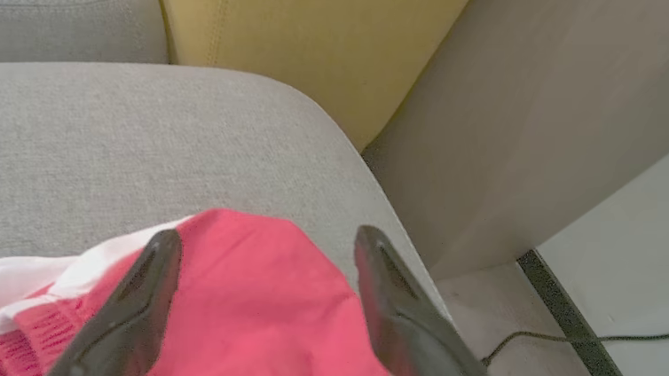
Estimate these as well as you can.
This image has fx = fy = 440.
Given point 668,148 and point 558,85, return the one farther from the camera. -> Point 668,148.
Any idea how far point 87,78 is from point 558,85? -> 43.7 centimetres.
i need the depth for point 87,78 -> 27.7 centimetres.
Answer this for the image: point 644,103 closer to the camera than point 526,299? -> Yes.
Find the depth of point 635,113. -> 47.1 centimetres.
